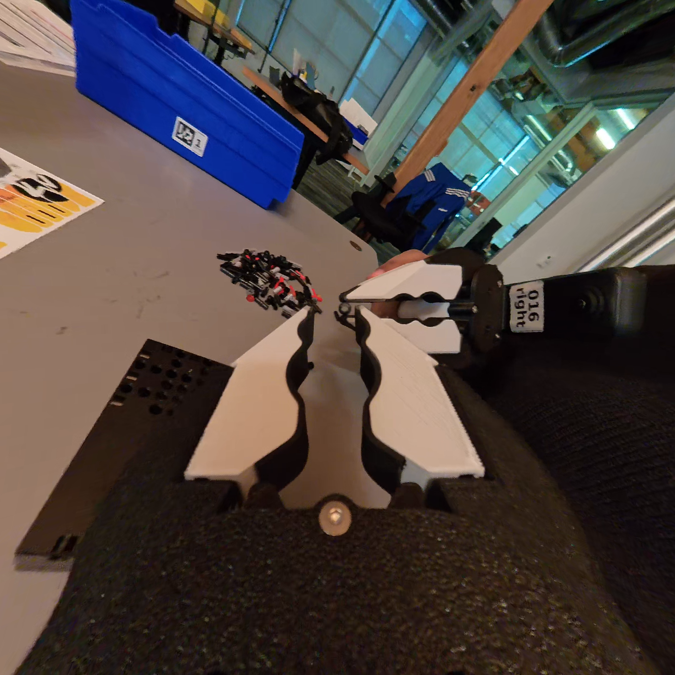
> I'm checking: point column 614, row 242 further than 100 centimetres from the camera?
yep
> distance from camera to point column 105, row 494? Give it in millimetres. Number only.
114
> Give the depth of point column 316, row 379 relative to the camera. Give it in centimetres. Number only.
26.9
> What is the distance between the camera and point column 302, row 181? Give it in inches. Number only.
138.6
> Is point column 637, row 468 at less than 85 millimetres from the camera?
nope
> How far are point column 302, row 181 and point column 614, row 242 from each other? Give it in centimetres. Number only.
321.7
